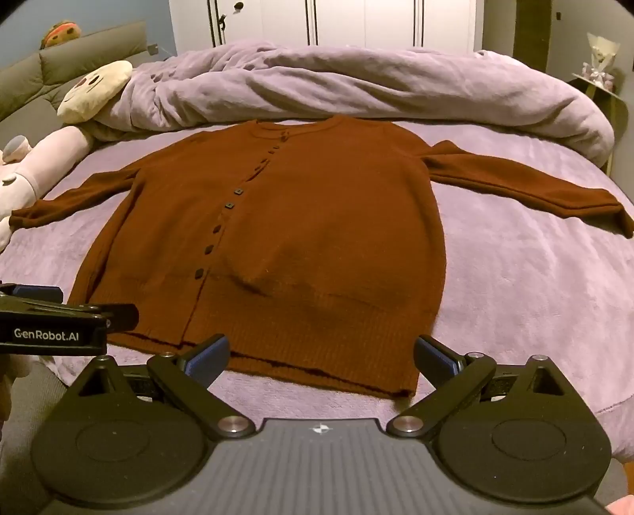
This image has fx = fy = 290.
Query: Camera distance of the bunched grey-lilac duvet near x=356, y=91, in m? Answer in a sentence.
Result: From where the picture was taken, the bunched grey-lilac duvet near x=356, y=91 is about 0.545 m away.
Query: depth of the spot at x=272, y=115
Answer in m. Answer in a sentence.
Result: The distance between the lens and the spot at x=272, y=115 is 0.597 m.
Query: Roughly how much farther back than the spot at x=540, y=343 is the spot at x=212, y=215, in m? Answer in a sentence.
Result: The distance from the camera to the spot at x=212, y=215 exceeds that to the spot at x=540, y=343 by 0.129 m.
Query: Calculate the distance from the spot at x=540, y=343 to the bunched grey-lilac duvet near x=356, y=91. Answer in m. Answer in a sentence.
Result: The Euclidean distance from the spot at x=540, y=343 to the bunched grey-lilac duvet near x=356, y=91 measures 0.569 m.
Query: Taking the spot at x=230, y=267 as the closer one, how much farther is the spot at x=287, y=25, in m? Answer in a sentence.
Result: The range offset of the spot at x=287, y=25 beyond the spot at x=230, y=267 is 1.468 m.
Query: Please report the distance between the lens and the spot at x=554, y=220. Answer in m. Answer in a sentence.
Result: The distance from the camera to the spot at x=554, y=220 is 0.296 m.
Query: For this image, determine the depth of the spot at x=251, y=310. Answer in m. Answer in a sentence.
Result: From the viewpoint of this photo, the spot at x=251, y=310 is 0.240 m away.
